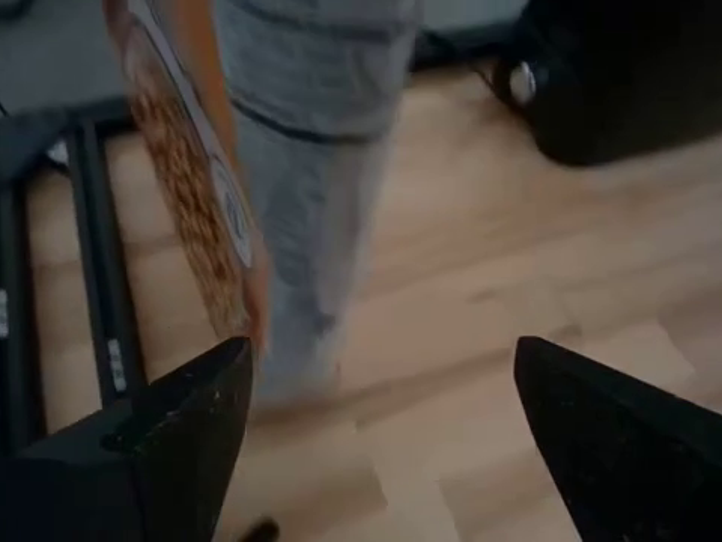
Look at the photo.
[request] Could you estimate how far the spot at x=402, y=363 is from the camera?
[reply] 29.0 cm
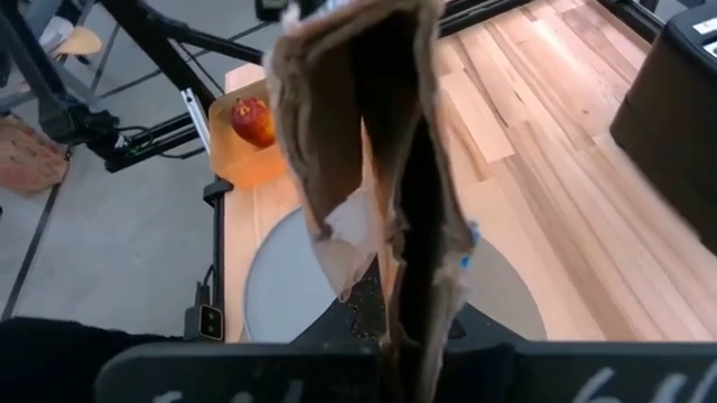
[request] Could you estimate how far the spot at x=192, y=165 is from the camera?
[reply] 202.9 cm
